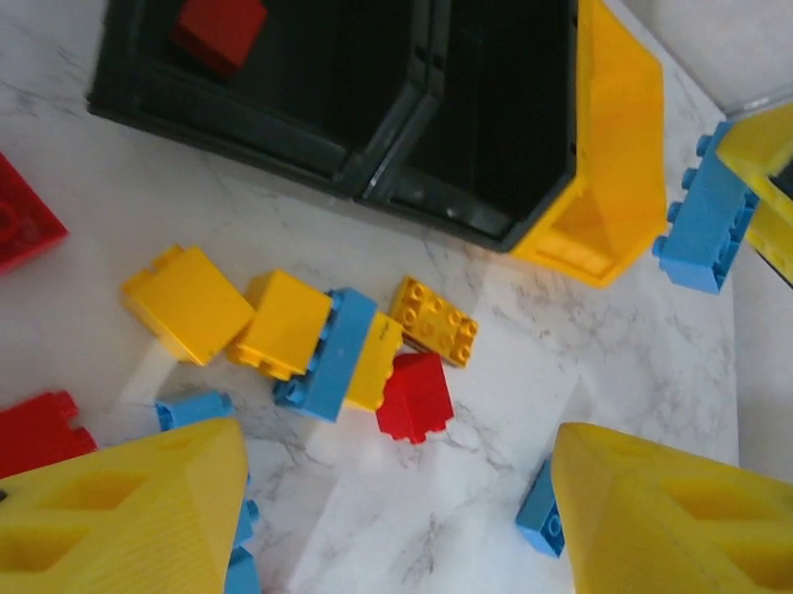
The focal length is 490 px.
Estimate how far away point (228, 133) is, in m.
0.207
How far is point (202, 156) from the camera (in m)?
0.233
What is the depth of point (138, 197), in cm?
21.4
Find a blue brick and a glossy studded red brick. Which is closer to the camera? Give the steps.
Blue brick: pixel (315, 395), depth ≈ 22.2 cm
Glossy studded red brick: pixel (31, 229), depth ≈ 17.2 cm
Compare the depths: 17.2 < 22.2
Closer: glossy studded red brick
